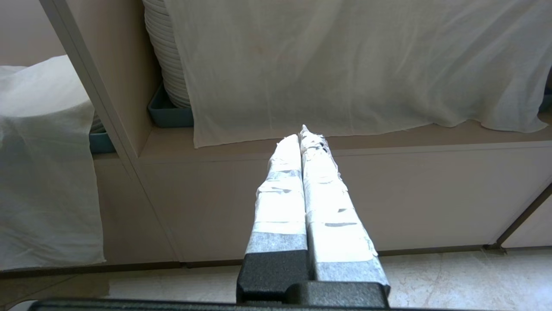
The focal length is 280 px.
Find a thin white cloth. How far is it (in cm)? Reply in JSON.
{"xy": [50, 220], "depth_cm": 50.7}
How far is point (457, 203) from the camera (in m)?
0.602
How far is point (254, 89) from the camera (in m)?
0.491
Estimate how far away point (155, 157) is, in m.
0.481
